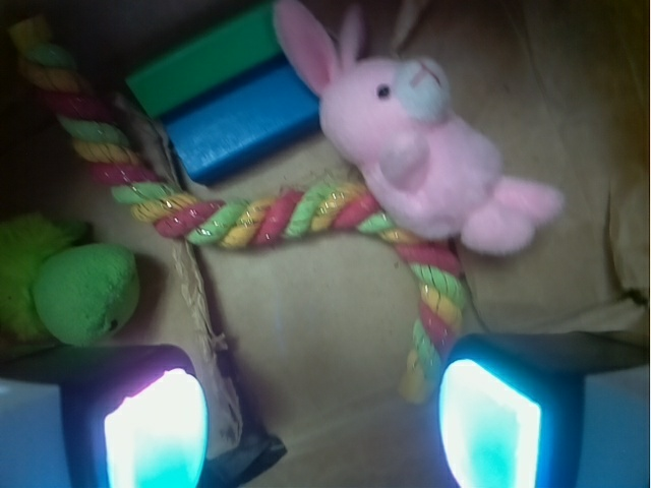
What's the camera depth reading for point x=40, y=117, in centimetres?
13.1
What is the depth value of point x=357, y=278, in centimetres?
14.0
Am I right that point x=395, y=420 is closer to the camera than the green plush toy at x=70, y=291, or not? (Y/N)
N.
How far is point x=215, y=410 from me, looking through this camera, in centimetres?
12.3
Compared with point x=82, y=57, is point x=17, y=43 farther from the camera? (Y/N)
N.
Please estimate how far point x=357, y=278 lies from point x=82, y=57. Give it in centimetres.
14.3
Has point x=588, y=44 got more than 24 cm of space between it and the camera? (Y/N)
N.
